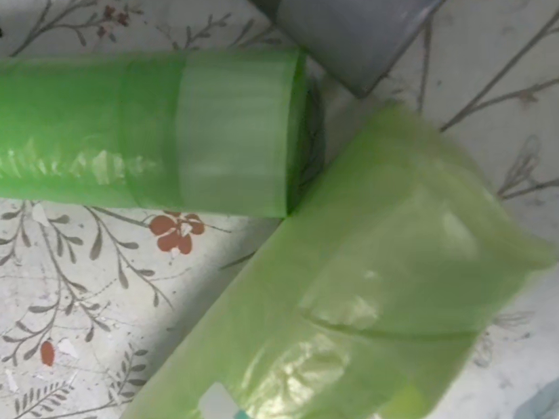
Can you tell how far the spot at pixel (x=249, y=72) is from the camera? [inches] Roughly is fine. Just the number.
5

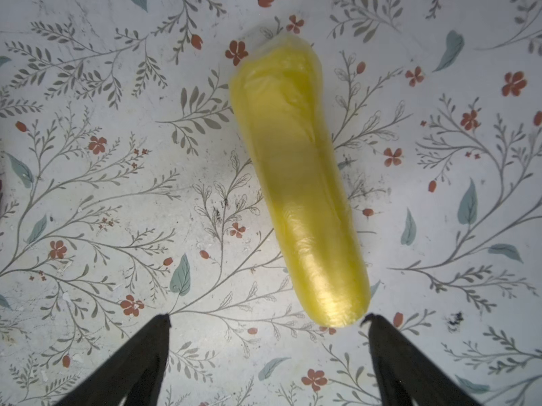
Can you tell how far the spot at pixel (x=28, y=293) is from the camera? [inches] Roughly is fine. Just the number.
8

